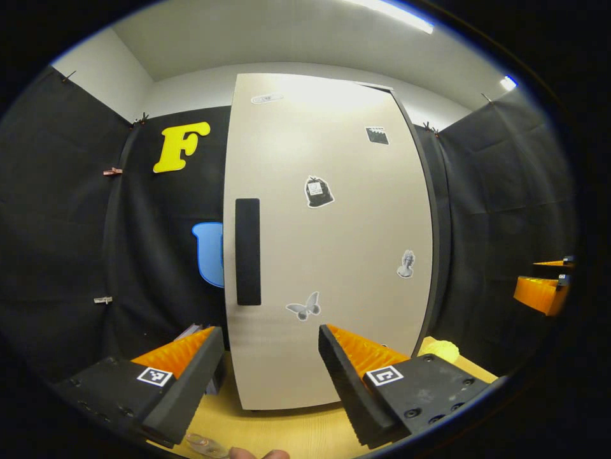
For this image, determine the depth of point x=398, y=364. [centimeters]
7.6 cm
For this image, determine the depth of point x=399, y=264. [centimeters]
33.7 cm
For this image, determine the depth of point x=237, y=122. [centimeters]
33.3 cm
